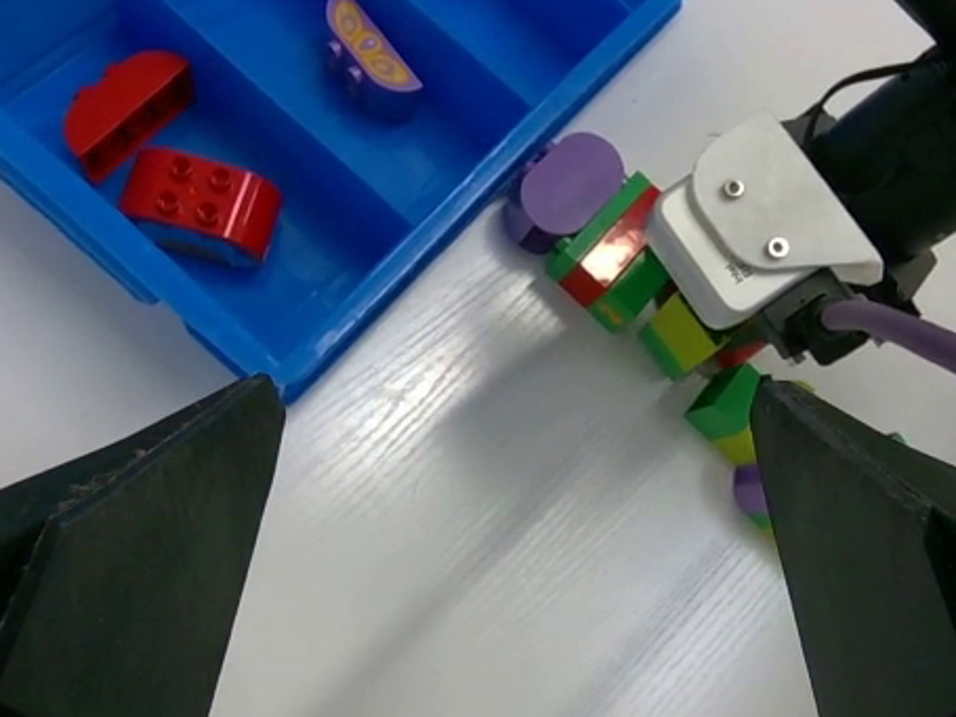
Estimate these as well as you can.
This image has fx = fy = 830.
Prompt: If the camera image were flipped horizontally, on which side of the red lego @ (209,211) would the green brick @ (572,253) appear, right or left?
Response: left

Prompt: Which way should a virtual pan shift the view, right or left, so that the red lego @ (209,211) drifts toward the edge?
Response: right

